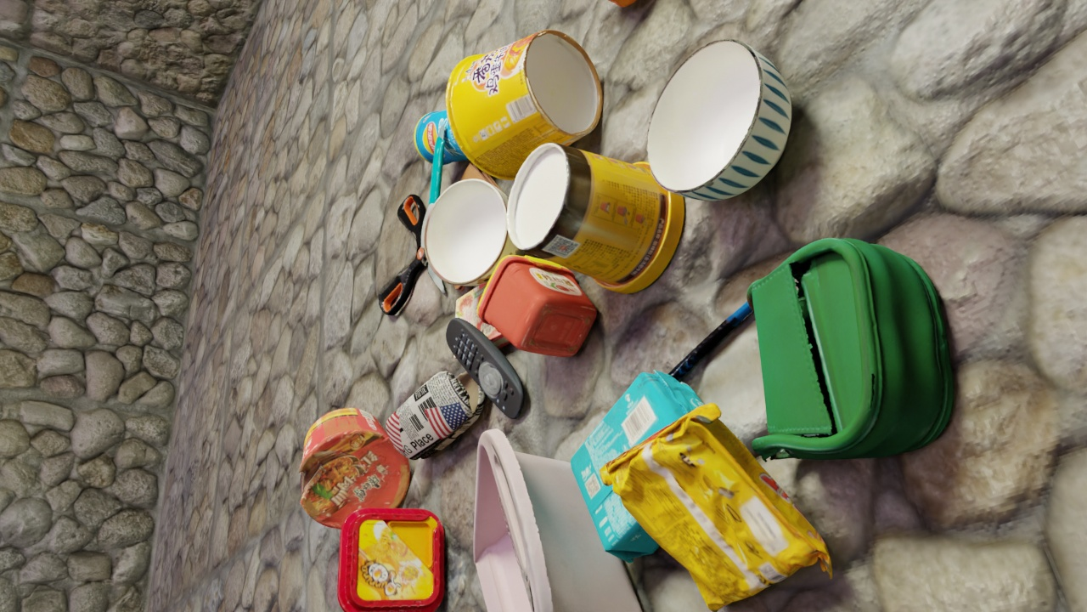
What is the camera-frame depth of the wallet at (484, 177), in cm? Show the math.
Opposite edges: (493, 179), (454, 288)
Actual size across the view: about 14.3 cm
Apparent size = sqrt((493 - 454)^2 + (288 - 179)^2) = 116 px
Focal length: about 780 px
Depth = focal length * actual size / apparent size = 780 * 14.3 / 116 = 96.2 cm
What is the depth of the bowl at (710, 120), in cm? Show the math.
Opposite edges: (721, 40), (720, 200)
Actual size across the view: about 12.0 cm
Apparent size = sqrt((721 - 720)^2 + (200 - 40)^2) = 160 px
Depth = focal length * actual size / apparent size = 780 * 12.0 / 160 = 58.5 cm
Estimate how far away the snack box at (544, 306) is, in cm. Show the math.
Opposite edges: (487, 281), (589, 332)
Actual size across the view: about 10.8 cm
Apparent size = sqrt((589 - 487)^2 + (332 - 281)^2) = 114 px
Depth = focal length * actual size / apparent size = 780 * 10.8 / 114 = 73.9 cm
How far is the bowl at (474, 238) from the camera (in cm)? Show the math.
Opposite edges: (468, 179), (468, 286)
Actual size across the view: about 11.5 cm
Apparent size = 286 - 179 = 107 px
Depth = focal length * actual size / apparent size = 780 * 11.5 / 107 = 83.8 cm
